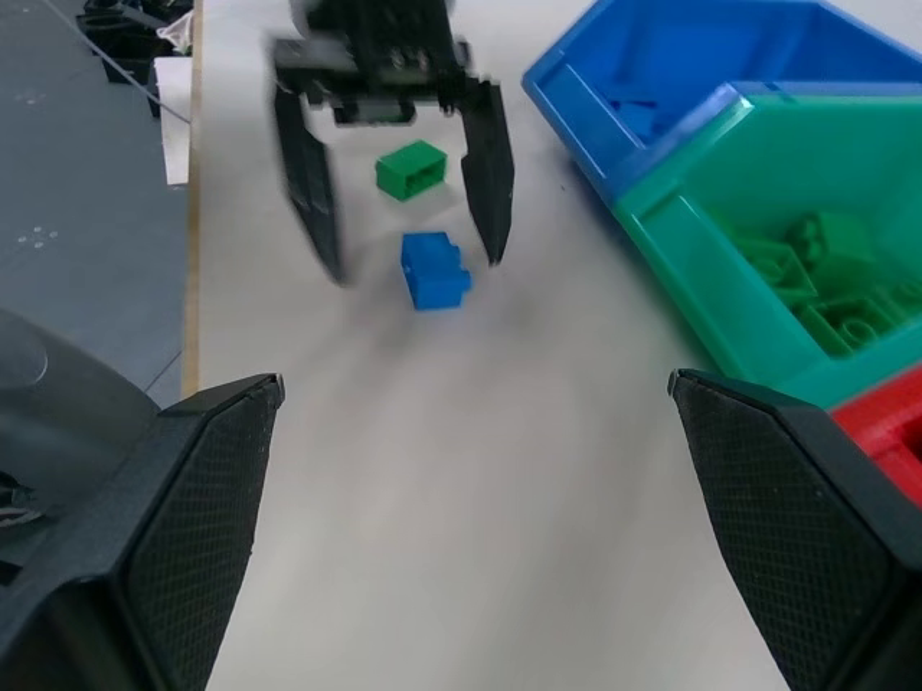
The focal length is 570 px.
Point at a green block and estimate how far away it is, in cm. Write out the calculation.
Pixel: (414, 167)
Opposite edges: (377, 187), (444, 153)
Apparent size = √((444 − 377)² + (187 − 153)²) = 75 px
Actual size ≈ 3.7 cm
Depth = focal length × actual size / apparent size = 570 × 3.7 / 75 = 28.1 cm
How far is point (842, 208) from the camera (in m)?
0.27
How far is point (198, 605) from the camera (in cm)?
6.7
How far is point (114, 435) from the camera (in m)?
0.39
